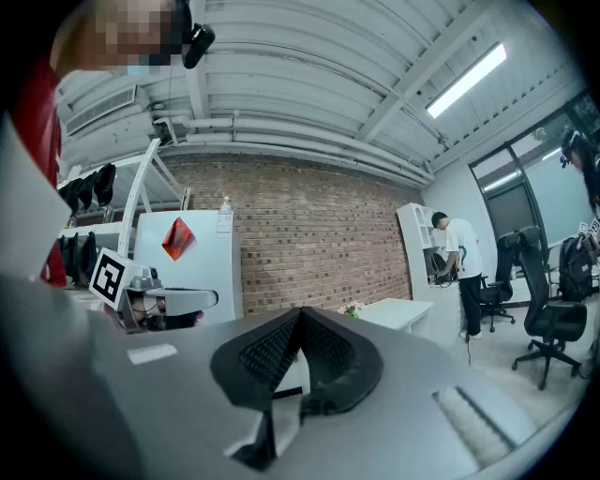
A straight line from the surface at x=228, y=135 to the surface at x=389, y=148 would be 229 cm long.
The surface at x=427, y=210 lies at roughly 176 cm from the camera.
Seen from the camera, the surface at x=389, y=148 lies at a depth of 184 cm.
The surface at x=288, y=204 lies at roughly 141 cm from the camera.
